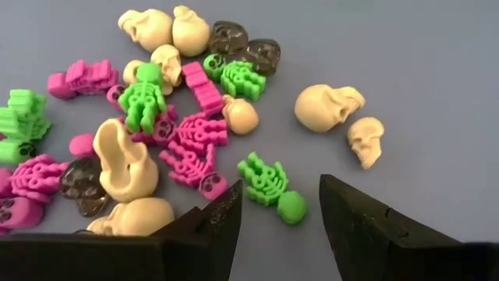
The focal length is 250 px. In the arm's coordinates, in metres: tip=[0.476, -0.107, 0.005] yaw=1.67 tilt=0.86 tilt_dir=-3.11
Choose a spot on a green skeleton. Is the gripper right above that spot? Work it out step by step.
Green skeleton: pixel (270, 186)
Spot straight below the gripper: (275, 187)
Offset right in the image ≈ -0.002 m
Offset up in the image ≈ -0.001 m
Image right, in the arm's axes = (cos(yaw), sin(yaw)) = (cos(1.67), sin(1.67)) = (-0.099, 0.995)
Image up, in the arm's axes = (-sin(yaw), cos(yaw)) = (-0.995, -0.099)
Move = offset right × image right + offset up × image up = -0.002 × (-0.099, 0.995) + (-0.001) × (-0.995, -0.099) = (0.001, -0.002) m
Goal = tip + move = (0.476, -0.107) + (0.001, -0.002) = (0.477, -0.109) m
Length of the move = √(0.001² + (-0.002)²) = 0.002 m
Lined up (within 0.02 m)? 0.002 < 0.02, so yes
